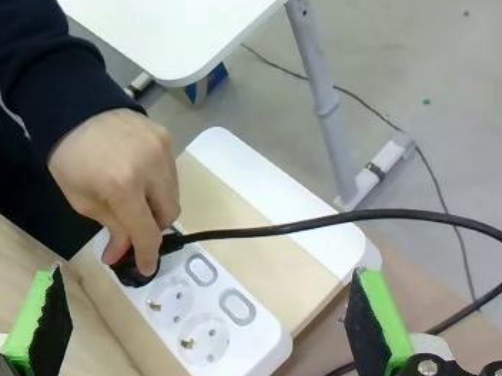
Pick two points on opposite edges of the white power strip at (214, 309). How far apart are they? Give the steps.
Actual size ≈ 7.1 cm
Edge pixels: (170, 351), (241, 285)
Size in the image = √((241 − 170)² + (351 − 285)²) = 97 px
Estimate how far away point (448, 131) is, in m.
1.437
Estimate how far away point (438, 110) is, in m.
1.494
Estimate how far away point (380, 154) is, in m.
1.438
